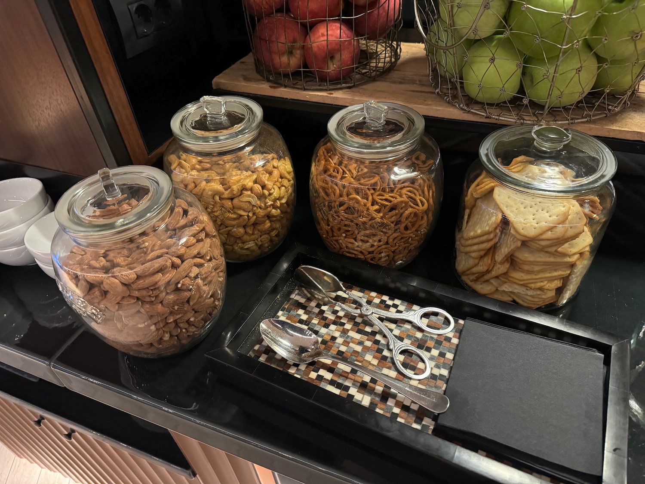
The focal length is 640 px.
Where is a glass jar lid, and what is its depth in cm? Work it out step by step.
Position in the image: (548, 158)
Endpoints: (479, 151), (616, 168)
Size in the image = √((616 - 479)² + (168 - 151)²) = 138 px
Actual size ≈ 13.5 cm
Depth = focal length · actual size / size in the image = 640 · 13.5 / 138 = 62.6 cm
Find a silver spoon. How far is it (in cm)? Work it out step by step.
Position in the image: (311, 351)
Endpoints: (260, 326), (447, 406)
Size in the image = √((447 - 260)² + (406 - 326)²) = 203 px
Actual size ≈ 20.1 cm
Depth = focal length · actual size / size in the image = 640 · 20.1 / 203 = 63.4 cm
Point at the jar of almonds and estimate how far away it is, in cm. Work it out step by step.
Position in the image: (139, 260)
Endpoints: (89, 178), (189, 346)
Size in the image = √((189 - 89)² + (346 - 178)²) = 196 px
Actual size ≈ 18.2 cm
Depth = focal length · actual size / size in the image = 640 · 18.2 / 196 = 59.4 cm
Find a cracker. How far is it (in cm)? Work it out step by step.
Position in the image: (530, 211)
Endpoints: (482, 198), (563, 221)
Size in the image = √((563 - 482)² + (221 - 198)²) = 84 px
Actual size ≈ 8.1 cm
Depth = focal length · actual size / size in the image = 640 · 8.1 / 84 = 61.7 cm
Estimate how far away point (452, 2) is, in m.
0.638
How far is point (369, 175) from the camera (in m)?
0.669
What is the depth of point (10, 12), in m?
0.627
